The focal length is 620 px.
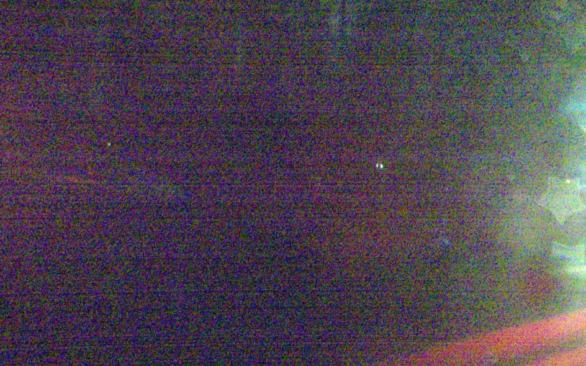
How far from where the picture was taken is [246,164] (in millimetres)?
5466

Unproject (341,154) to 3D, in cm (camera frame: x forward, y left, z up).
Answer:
(601, -49, 27)

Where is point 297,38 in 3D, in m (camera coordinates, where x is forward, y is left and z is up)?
(6.48, -0.06, 1.45)

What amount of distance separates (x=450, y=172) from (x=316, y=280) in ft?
52.2

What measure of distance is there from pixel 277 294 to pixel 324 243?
21.6 metres

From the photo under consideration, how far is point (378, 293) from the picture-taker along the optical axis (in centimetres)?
2520

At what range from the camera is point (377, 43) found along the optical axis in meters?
6.42

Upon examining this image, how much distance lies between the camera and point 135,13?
16.5 ft

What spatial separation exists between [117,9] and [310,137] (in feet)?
6.07

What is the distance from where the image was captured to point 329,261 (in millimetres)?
5386

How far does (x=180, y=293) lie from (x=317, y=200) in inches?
534

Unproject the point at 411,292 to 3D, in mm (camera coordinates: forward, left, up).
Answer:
(25058, -4958, -4371)

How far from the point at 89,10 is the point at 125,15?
773 mm

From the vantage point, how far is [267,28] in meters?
5.40

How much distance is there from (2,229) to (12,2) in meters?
1.77

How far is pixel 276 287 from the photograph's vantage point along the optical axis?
1086 inches

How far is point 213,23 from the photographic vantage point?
5.17 m

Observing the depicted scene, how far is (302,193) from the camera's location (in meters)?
5.11
